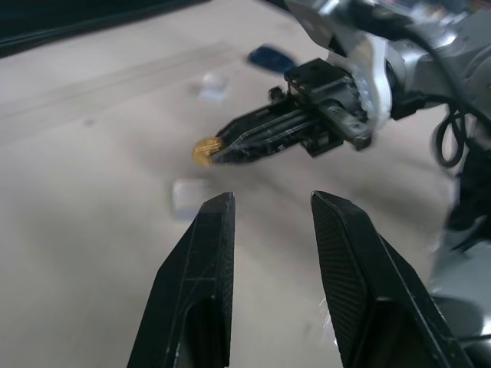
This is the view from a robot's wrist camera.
From this photo, how wide is the small gold coin?
=> 1.3 centimeters
What's the camera depth reading for the small gold coin?
=> 20.4 centimeters
Give me a length estimate for the small gold coin.
=> 2.2 centimeters
